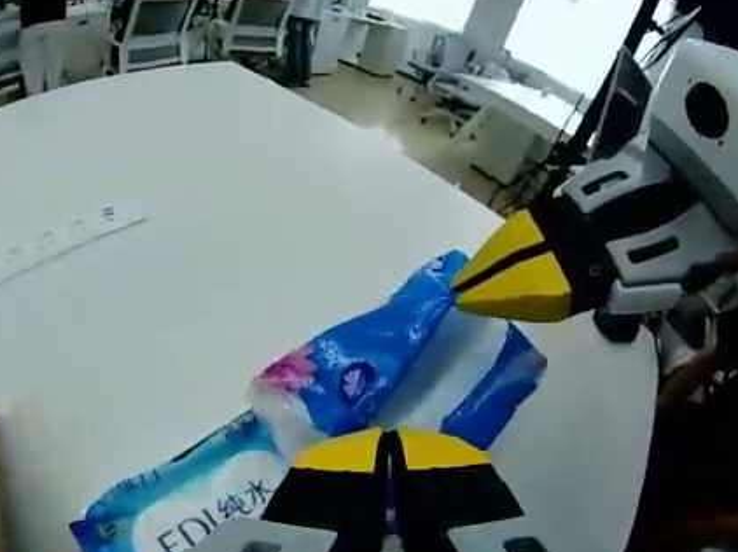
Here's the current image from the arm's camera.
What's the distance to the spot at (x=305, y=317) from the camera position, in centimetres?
31.5 centimetres
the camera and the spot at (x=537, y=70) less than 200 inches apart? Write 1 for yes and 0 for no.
1
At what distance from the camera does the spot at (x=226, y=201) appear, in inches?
15.7 inches
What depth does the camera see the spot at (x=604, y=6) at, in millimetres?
2783 millimetres
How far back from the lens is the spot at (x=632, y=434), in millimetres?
295 millimetres
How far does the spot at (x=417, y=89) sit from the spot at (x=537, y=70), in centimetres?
151.6 centimetres
